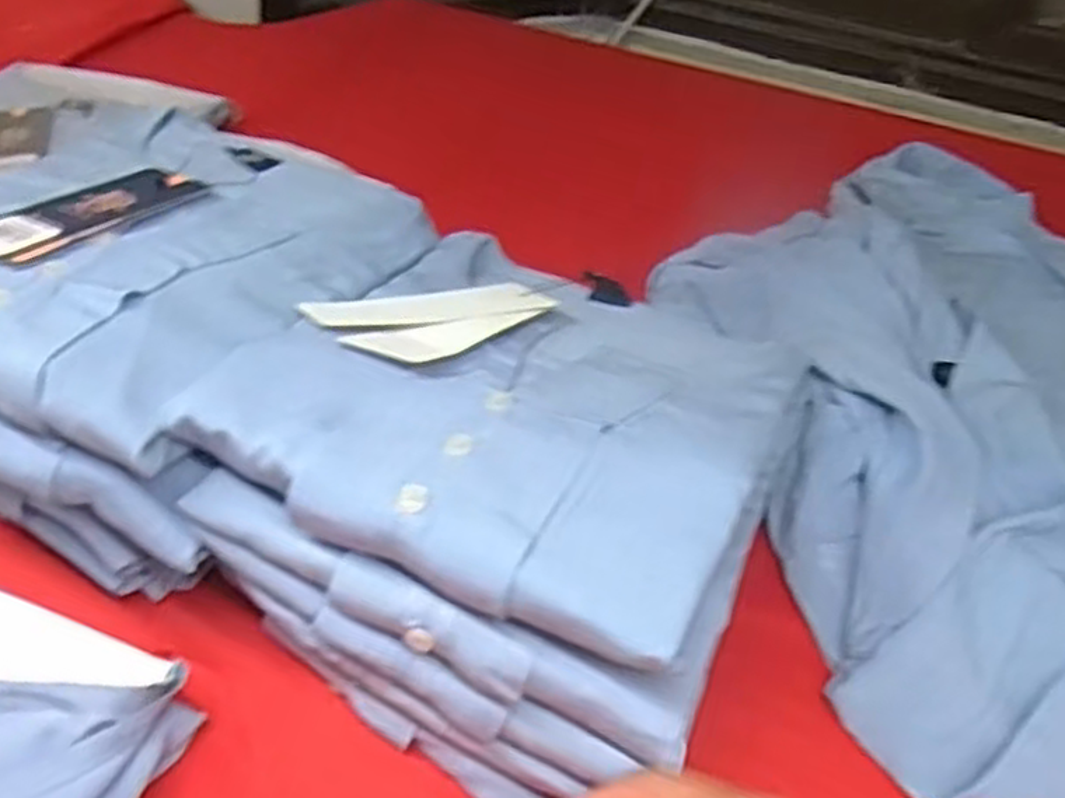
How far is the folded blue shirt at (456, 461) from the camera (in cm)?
42.3
